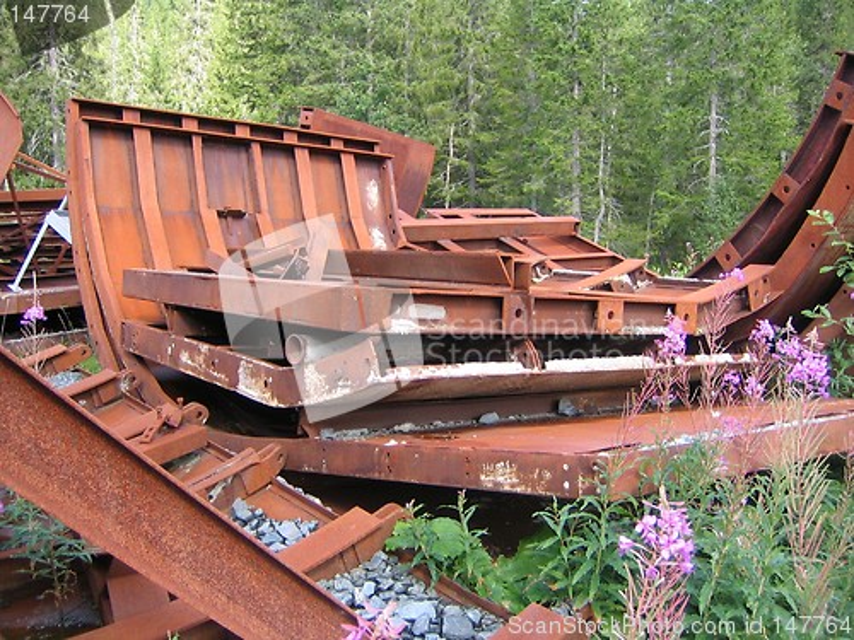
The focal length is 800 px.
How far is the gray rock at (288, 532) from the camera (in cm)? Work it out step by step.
Edges: (283, 520), (295, 542)
Physical size ≈ 9.9 cm
Size in the image = sqrt((295 - 283)^2 + (542 - 520)^2) = 25 px
Depth = focal length * physical size / size in the image = 800 * 9.9 / 25 = 316.8 cm
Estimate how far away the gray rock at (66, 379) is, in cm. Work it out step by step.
Edges: (51, 385), (82, 372)
Physical size ≈ 21.5 cm
Size in the image = sqrt((82 - 51)^2 + (385 - 372)^2) = 34 px
Depth = focal length * physical size / size in the image = 800 * 21.5 / 34 = 505.9 cm
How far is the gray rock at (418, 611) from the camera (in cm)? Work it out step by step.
Edges: (396, 611), (436, 613)
Physical size ≈ 13.1 cm
Size in the image = sqrt((436 - 396)^2 + (613 - 611)^2) = 40 px
Depth = focal length * physical size / size in the image = 800 * 13.1 / 40 = 262.0 cm
